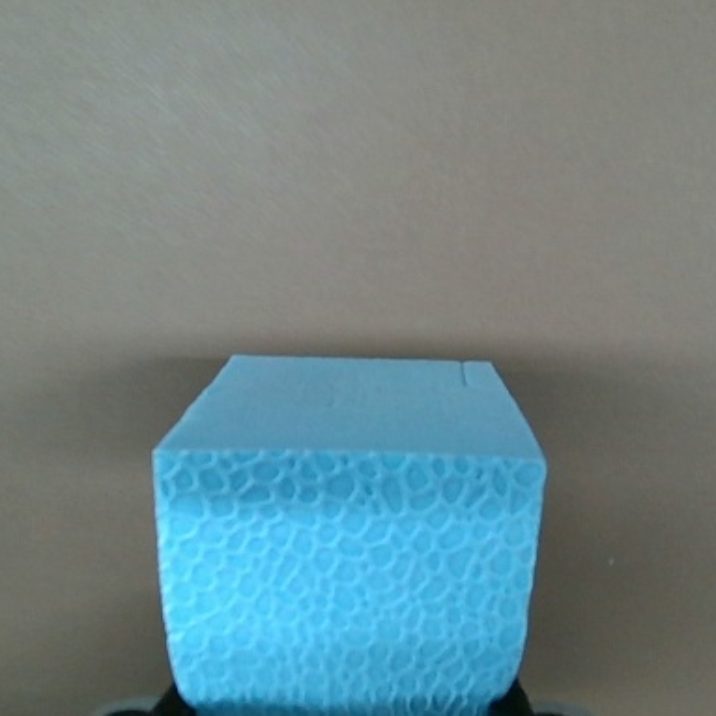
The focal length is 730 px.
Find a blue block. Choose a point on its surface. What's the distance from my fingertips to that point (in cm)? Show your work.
Where the fingertips would meet: at (354, 663), depth ≈ 16.4 cm
Blue block: at (350, 501), depth ≈ 12.0 cm
Ahead = object depth - fingertip depth = 12.0 - 16.4 = -4.4 cm
Right of the fingertips ≈ 0.2 cm
Down from the fingertips ≈ -4.4 cm
Straight-line distance = √(ahead² + right² + down²) = √((-4.4)² + 0.2² + (-4.4)²) = 6.2 cm
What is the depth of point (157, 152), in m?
0.172
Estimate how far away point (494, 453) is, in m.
0.120
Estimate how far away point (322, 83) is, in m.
0.169
